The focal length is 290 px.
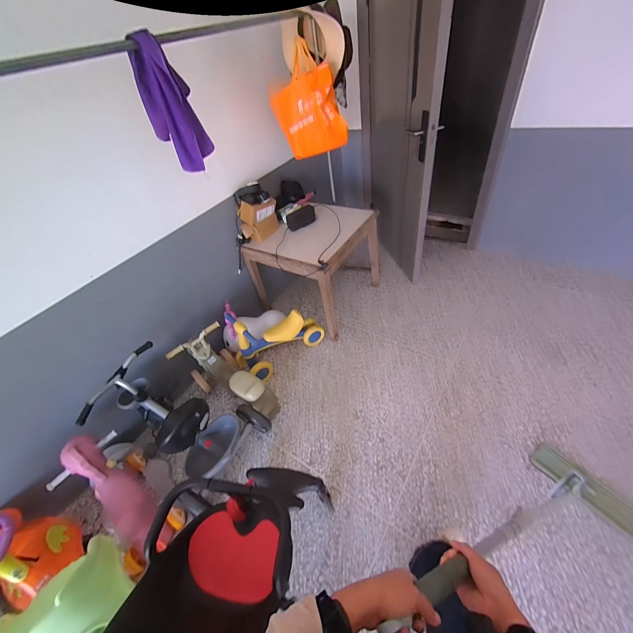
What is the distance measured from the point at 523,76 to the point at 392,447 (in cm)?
209.9

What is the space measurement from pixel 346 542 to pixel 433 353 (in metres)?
1.074

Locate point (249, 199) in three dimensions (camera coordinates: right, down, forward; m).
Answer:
(-0.379, -0.656, 1.605)

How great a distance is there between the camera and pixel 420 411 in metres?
1.482

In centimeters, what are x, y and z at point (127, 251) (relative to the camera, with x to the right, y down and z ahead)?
(-93.5, -32.0, 141.5)

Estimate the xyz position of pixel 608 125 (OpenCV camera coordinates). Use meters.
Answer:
(1.692, -1.105, 1.657)

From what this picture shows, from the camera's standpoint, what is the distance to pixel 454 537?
111.9 cm

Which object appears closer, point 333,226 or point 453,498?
point 453,498

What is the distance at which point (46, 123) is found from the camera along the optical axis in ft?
3.441

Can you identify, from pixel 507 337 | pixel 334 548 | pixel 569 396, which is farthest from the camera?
pixel 507 337

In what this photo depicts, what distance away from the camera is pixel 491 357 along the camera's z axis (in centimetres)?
163.8

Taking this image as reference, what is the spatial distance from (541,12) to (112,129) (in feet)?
6.989

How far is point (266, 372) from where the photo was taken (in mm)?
1727

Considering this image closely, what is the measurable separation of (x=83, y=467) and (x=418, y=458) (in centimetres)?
146.3

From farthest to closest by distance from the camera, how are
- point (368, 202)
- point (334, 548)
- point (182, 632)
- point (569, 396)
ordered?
point (368, 202), point (569, 396), point (334, 548), point (182, 632)

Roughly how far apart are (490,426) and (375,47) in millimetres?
2429

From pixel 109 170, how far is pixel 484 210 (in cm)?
231.0

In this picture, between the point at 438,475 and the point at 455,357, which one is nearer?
the point at 438,475

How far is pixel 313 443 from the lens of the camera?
144.9 centimetres

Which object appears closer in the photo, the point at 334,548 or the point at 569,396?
the point at 334,548

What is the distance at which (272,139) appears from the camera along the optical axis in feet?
5.839

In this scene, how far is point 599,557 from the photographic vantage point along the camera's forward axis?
1024 millimetres

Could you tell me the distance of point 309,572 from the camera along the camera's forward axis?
1.111 meters
